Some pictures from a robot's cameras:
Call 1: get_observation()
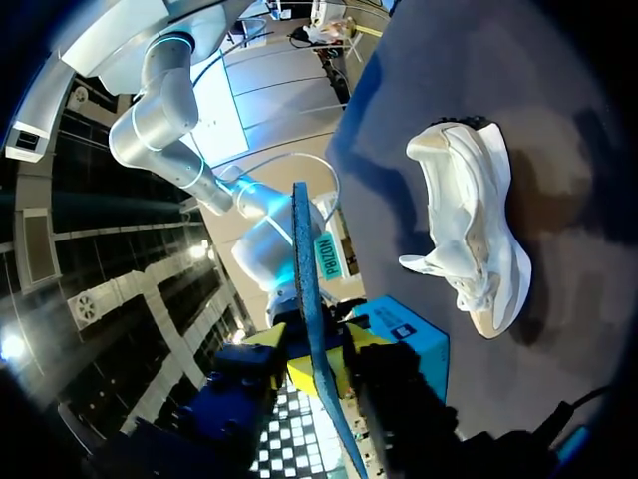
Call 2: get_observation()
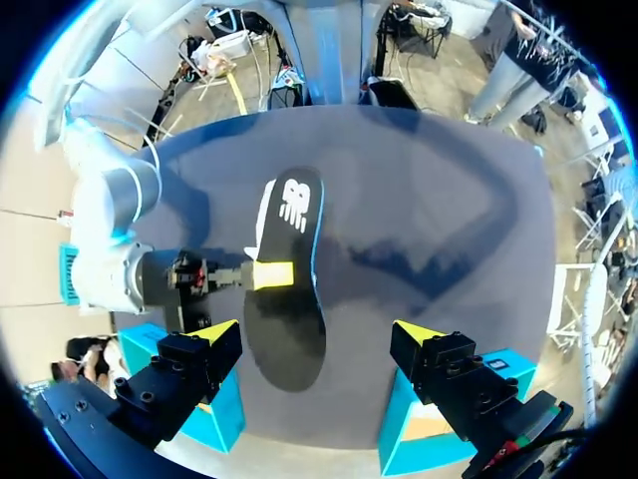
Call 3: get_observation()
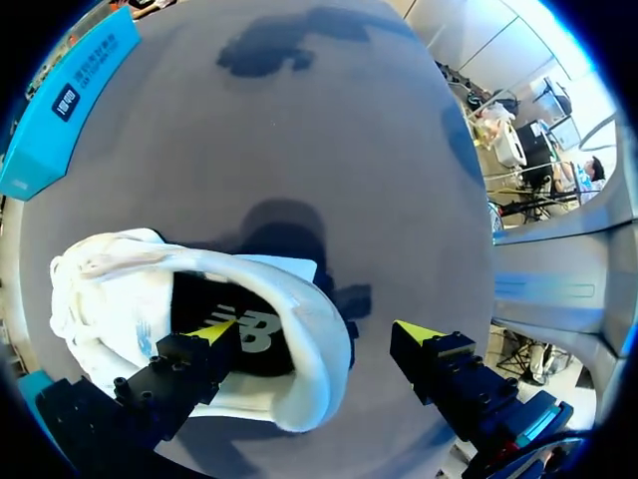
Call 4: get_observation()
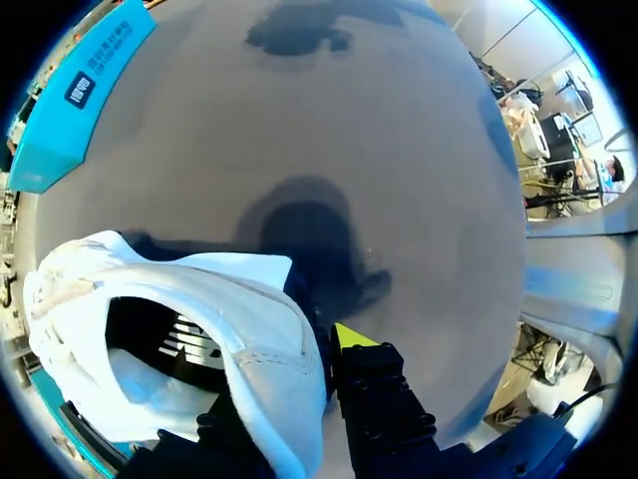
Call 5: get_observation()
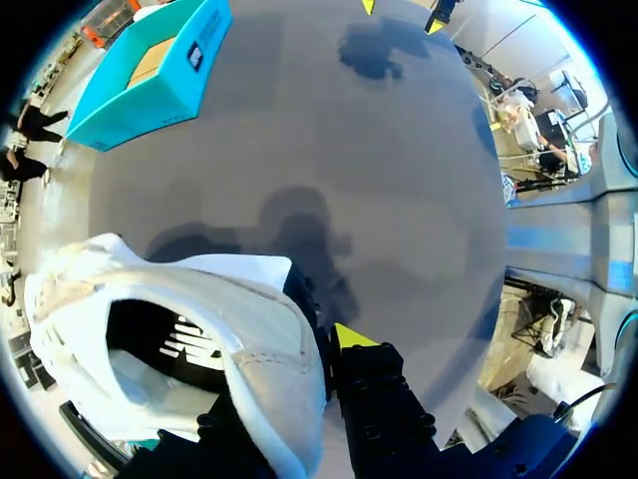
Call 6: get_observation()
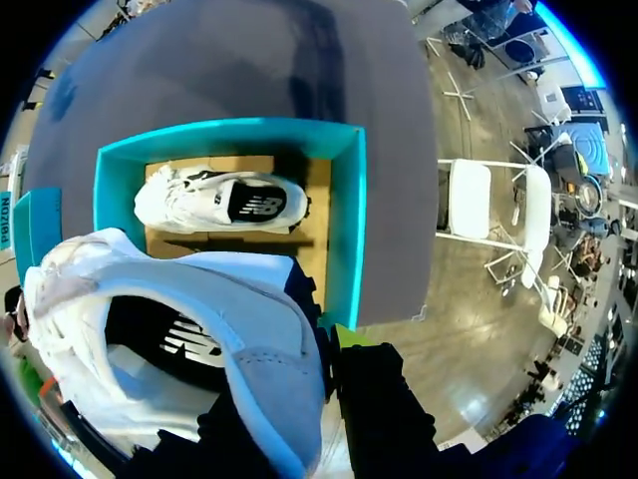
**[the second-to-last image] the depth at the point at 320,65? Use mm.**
294 mm

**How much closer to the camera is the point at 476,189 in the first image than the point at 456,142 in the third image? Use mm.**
74 mm

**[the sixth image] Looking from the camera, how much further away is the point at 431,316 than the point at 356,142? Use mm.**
1226 mm

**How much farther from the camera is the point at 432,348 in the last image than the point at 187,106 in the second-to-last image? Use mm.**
1288 mm

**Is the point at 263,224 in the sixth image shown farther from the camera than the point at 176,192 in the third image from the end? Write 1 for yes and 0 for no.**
1

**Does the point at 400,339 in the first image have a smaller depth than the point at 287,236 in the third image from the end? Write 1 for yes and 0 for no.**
0

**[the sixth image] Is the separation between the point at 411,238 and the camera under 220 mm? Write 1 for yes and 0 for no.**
0

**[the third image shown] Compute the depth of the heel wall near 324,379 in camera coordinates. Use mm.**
67 mm

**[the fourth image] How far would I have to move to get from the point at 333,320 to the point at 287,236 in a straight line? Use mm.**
77 mm

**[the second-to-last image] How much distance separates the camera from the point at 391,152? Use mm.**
311 mm

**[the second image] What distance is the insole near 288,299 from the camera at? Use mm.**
211 mm

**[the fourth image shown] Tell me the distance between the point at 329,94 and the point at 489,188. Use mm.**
205 mm

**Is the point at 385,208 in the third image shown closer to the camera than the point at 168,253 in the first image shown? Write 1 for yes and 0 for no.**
1

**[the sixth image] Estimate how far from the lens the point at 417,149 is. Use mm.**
369 mm

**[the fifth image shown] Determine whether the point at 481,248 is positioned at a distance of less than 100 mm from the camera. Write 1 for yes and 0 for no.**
0

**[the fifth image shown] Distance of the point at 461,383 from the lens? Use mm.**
347 mm

